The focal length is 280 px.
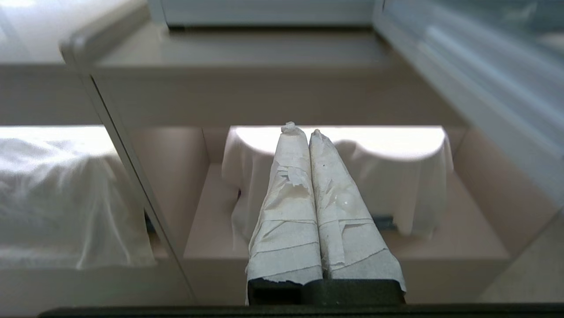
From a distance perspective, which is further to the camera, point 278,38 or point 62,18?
point 62,18

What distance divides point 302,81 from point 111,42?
0.289 m

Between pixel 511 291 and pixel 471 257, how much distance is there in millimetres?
548

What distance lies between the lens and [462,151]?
2.943ft

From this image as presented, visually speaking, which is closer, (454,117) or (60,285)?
(454,117)

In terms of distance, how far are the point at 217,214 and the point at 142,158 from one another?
33.4 centimetres

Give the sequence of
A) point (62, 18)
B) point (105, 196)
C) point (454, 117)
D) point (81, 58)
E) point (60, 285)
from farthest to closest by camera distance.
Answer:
point (60, 285) → point (105, 196) → point (62, 18) → point (454, 117) → point (81, 58)

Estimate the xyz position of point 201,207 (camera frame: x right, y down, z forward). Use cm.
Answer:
(-23.7, 13.7, 81.7)

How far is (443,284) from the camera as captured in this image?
80.4 cm

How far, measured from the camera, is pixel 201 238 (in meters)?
0.745

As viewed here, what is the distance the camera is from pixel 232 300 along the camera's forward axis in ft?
2.841

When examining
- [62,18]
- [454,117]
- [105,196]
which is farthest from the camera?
[105,196]

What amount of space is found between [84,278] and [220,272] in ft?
1.238

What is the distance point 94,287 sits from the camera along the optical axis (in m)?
0.807

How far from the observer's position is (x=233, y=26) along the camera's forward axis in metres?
0.464

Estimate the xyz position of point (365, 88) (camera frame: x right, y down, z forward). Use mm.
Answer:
(112, -98, 396)

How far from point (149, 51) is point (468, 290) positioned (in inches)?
39.35

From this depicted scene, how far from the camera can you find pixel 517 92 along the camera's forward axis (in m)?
0.188

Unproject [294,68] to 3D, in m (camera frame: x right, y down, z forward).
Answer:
(0.013, -0.119, 0.373)

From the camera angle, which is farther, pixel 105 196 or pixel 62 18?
pixel 105 196

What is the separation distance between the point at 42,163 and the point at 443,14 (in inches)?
33.72

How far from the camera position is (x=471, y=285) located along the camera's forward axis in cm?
80.9

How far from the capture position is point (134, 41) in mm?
434
